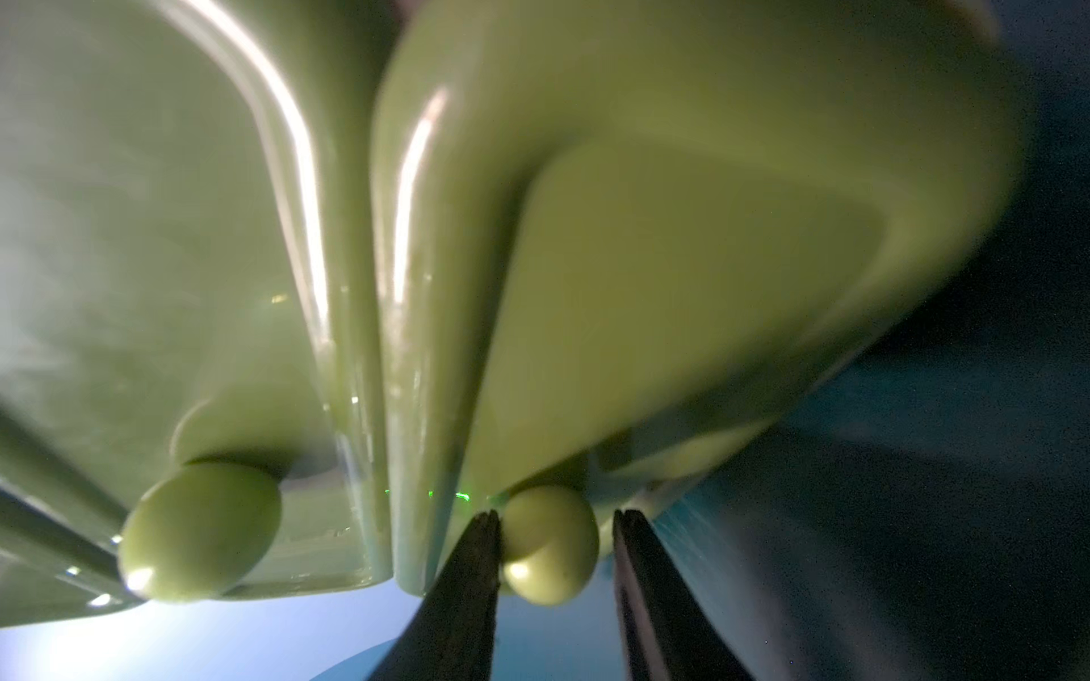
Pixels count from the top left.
Query: gripper aperture needed for the bottom knob (m)? Use a full sentence.
Result: The breadth of the bottom knob is about 0.020 m.
